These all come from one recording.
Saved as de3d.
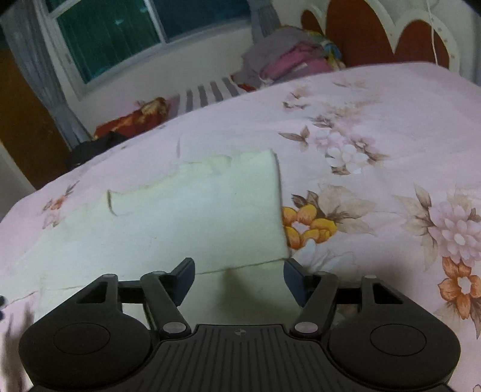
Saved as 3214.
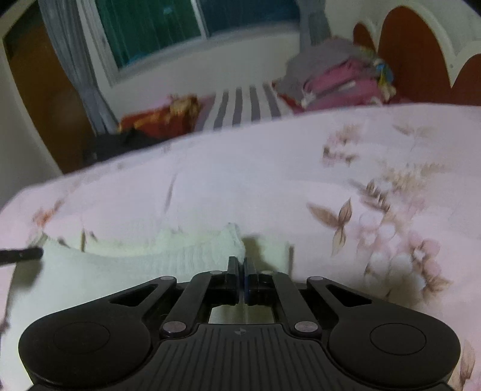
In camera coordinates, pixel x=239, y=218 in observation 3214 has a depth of 24 cm.
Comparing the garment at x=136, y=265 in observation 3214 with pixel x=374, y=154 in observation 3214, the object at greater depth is pixel x=374, y=154 in observation 3214.
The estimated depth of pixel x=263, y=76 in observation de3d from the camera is 117 cm.
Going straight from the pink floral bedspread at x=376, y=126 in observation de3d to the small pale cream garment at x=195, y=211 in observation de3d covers 30 cm.
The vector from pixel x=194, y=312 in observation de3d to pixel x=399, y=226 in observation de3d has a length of 21 cm.
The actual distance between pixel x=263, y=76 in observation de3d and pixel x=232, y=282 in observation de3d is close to 131 cm.
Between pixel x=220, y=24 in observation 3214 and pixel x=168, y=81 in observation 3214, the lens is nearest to pixel x=220, y=24 in observation 3214.
